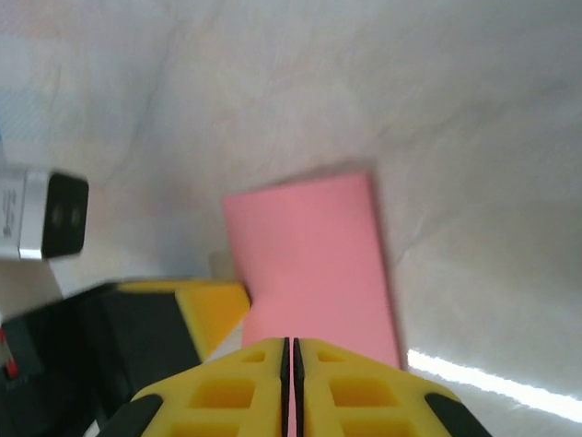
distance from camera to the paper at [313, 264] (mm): 159
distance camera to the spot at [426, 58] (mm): 112
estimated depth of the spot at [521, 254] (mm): 104
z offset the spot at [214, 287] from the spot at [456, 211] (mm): 64
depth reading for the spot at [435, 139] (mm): 115
